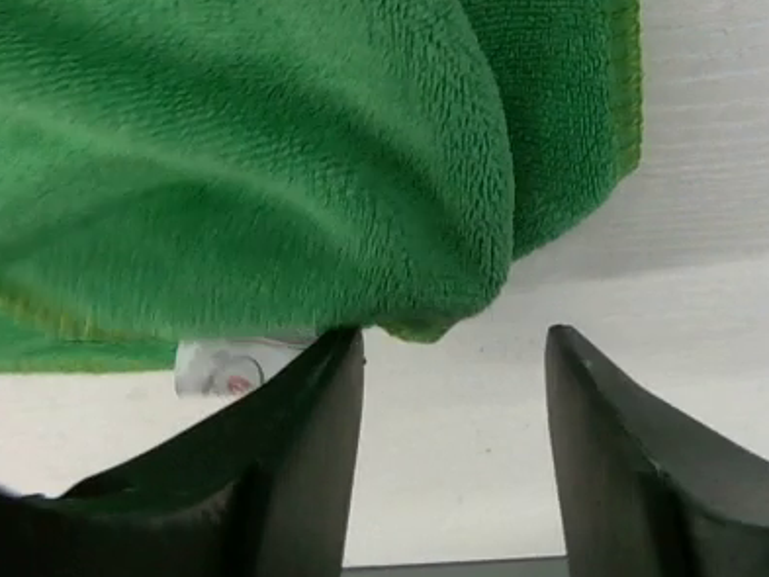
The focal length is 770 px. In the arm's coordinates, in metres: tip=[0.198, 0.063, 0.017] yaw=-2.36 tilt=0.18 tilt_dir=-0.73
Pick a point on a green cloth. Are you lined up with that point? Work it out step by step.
Green cloth: at (202, 49)
Going straight down, the gripper lands at: (452, 339)
Error right in the picture ≈ -0.039 m
Error up in the picture ≈ 0.056 m
Picture right, in the arm's axes = (cos(yaw), sin(yaw)) = (cos(-2.36), sin(-2.36)) = (-0.710, -0.704)
Picture up, in the arm's axes = (-sin(yaw), cos(yaw)) = (0.704, -0.710)
Move = error right × picture right + error up × picture up = -0.039 × (-0.710, -0.704) + 0.056 × (0.704, -0.710) = (0.067, -0.012) m
New position = tip + move = (0.198, 0.063) + (0.067, -0.012) = (0.265, 0.051) m
Distance to move = √(0.067² + (-0.012)²) = 0.068 m
Lined up (within 0.02 m)? 0.068 ≥ 0.02, so no
